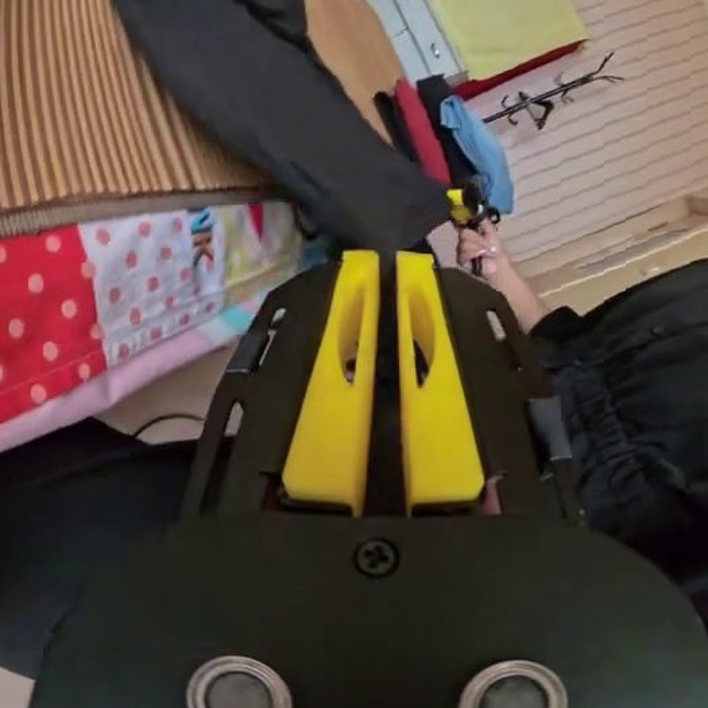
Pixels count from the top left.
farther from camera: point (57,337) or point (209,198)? point (209,198)
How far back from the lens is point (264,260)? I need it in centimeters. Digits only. 38.8
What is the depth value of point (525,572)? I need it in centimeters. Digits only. 5.1
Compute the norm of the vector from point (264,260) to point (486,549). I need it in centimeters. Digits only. 37.5
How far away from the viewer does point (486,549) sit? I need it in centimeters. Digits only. 5.4
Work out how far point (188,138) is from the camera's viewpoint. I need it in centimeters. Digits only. 27.6
